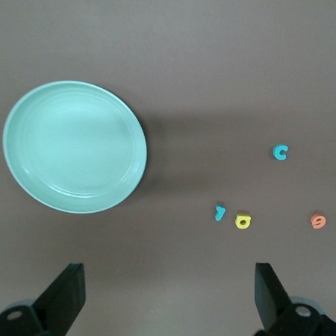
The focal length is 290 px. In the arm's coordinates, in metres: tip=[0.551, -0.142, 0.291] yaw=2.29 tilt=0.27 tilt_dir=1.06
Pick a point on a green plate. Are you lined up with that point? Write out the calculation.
Green plate: at (75, 147)
Spot straight below the gripper: (163, 135)
Gap right in the image ≈ -0.132 m
Gap up in the image ≈ -0.012 m
Image right, in the arm's axes = (cos(yaw), sin(yaw)) = (cos(2.29), sin(2.29)) = (-0.659, 0.752)
Image up, in the arm's axes = (-sin(yaw), cos(yaw)) = (-0.752, -0.659)
Move = gap right × image right + gap up × image up = -0.132 × (-0.659, 0.752) + (-0.012) × (-0.752, -0.659) = (0.096, -0.091) m
New position = tip + move = (0.551, -0.142) + (0.096, -0.091) = (0.647, -0.233) m
Length of the move = √(0.096² + (-0.091)²) = 0.132 m
Lined up (within 0.02 m)? 0.132 ≥ 0.02, so no
